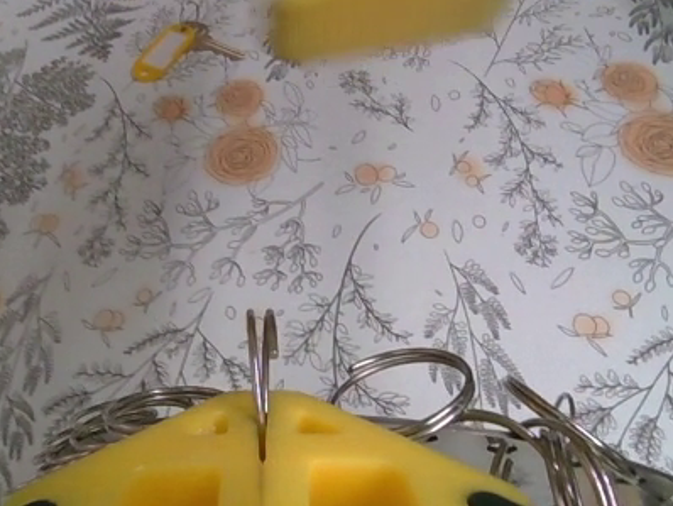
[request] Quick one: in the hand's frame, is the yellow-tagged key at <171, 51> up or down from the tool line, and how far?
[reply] down by 3.2cm
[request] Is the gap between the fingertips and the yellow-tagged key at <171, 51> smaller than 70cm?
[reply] yes
